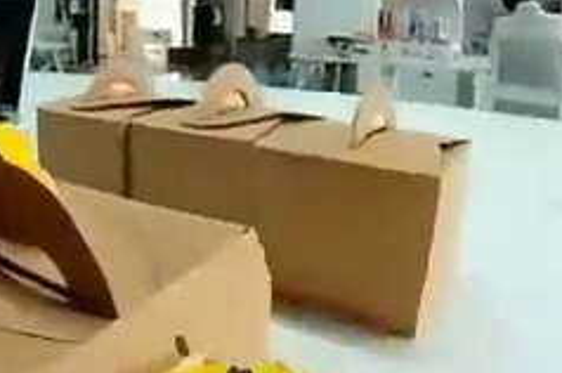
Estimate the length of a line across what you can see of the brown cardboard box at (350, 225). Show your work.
True size ≈ 11.5 cm
Edge pixels: (336, 312), (373, 88)
Apparent size = √((373 - 336)² + (312 - 88)²) = 227 px
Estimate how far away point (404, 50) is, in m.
3.499
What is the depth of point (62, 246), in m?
0.116
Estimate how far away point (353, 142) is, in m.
0.235
